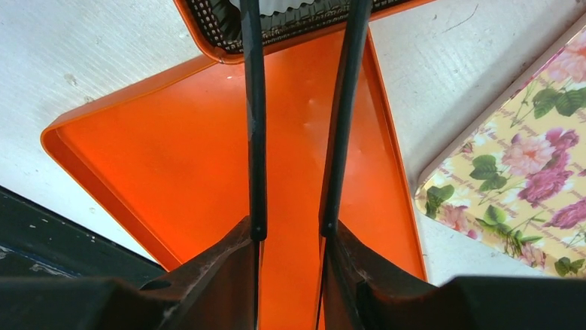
To shove the orange lid near 147,145 toward the middle of the image, which side of it do you press on, left or right?
(A) left (B) right
Answer:
A
Is a rightward sweep from the image centre the one that risks meeting the floral tray near 519,186?
(A) yes (B) no
Answer:
A
